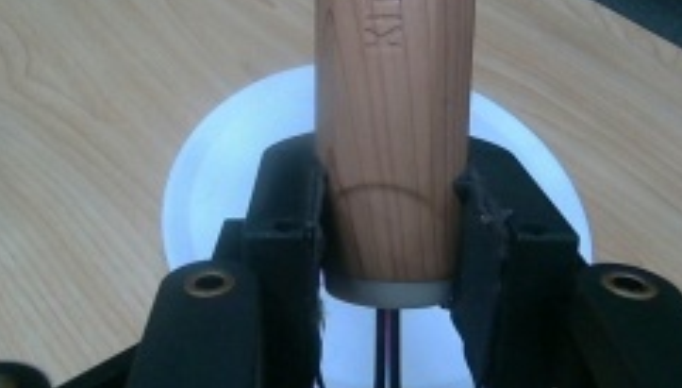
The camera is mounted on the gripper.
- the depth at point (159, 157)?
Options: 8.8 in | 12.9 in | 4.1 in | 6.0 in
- 12.9 in
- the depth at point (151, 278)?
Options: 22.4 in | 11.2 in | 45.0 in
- 11.2 in
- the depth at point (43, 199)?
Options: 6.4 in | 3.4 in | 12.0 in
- 12.0 in
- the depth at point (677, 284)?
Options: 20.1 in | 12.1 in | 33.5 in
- 12.1 in
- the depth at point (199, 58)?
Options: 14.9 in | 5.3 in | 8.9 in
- 14.9 in
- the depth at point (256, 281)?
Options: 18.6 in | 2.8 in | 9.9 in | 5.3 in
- 2.8 in
